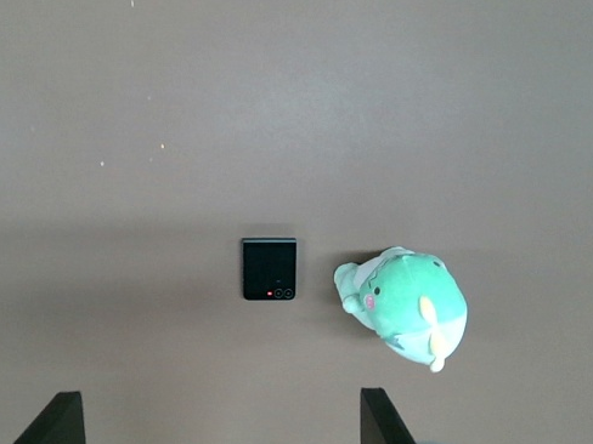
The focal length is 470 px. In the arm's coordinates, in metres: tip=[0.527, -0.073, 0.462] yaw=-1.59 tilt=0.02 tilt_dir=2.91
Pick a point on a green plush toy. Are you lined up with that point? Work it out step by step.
Green plush toy: pixel (408, 305)
Spot straight below the gripper: (243, 224)
Error right in the picture ≈ 0.163 m
Error up in the picture ≈ -0.058 m
Picture right, in the arm's axes = (cos(yaw), sin(yaw)) = (cos(-1.59), sin(-1.59)) = (-0.019, -1.000)
Picture up, in the arm's axes = (-sin(yaw), cos(yaw)) = (1.000, -0.019)
Move = error right × picture right + error up × picture up = 0.163 × (-0.019, -1.000) + (-0.058) × (1.000, -0.019) = (-0.061, -0.162) m
Goal = tip + move = (0.527, -0.073) + (-0.061, -0.162) = (0.466, -0.235) m
Distance to move = √((-0.061)² + (-0.162)²) = 0.173 m
Lined up (within 0.02 m)? 0.173 ≥ 0.02, so no
